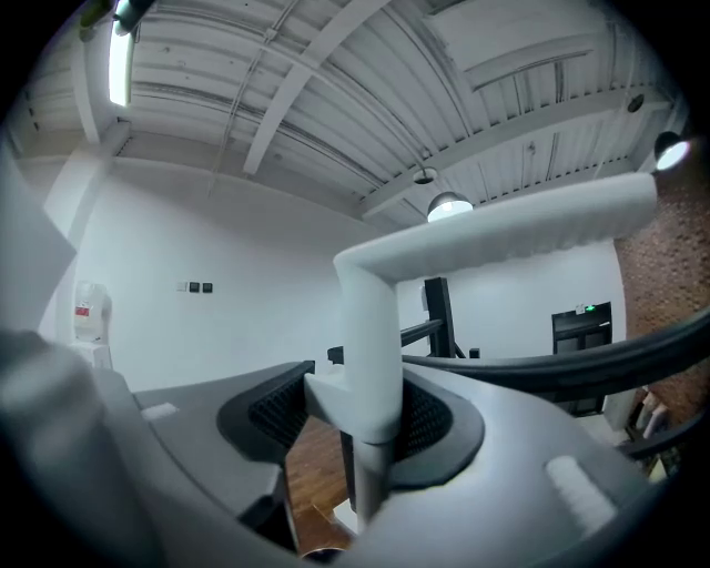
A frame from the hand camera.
1. am i right that point (311, 152) is further from camera than point (221, 202)
yes
2. Check: point (260, 306) nearer than 2m to camera?
yes
3. Can you tell how far point (350, 133) is from the camera? Roughly is fine. Use a full sentence.
Measured from the camera, point (350, 133) is 1.5m away.
4. Which is farther out, point (244, 332) or point (442, 300)? Use a full sentence.
Of point (244, 332) and point (442, 300), the more distant from the viewpoint is point (244, 332).
5. Report the depth value at point (213, 176). Roughly is fine. Use a full sentence.
In this image, the depth of point (213, 176) is roughly 1.3m.
6. How far would I have to move to get from point (311, 152) to point (442, 300) in a straight line? Roughly is fine. Use a full sentence.
The segment joining point (311, 152) and point (442, 300) has a length of 2.2m.
